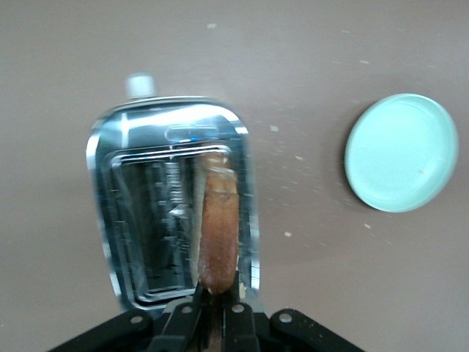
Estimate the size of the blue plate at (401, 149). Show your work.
Physical size ≈ 19.8 cm
Edge pixels: (367, 203), (435, 101)
Size in pixels = √((435 − 367)² + (203 − 101)²) = 123 px
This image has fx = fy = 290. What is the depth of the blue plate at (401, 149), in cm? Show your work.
Depth = focal length × physical size / size in pixels = 290 × 19.8 / 123 = 46.7 cm
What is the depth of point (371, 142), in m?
0.478
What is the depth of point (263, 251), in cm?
49.7
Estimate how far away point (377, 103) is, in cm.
45.0
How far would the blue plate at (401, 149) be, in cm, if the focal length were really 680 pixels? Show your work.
Depth = focal length × physical size / size in pixels = 680 × 19.8 / 123 = 109.5 cm
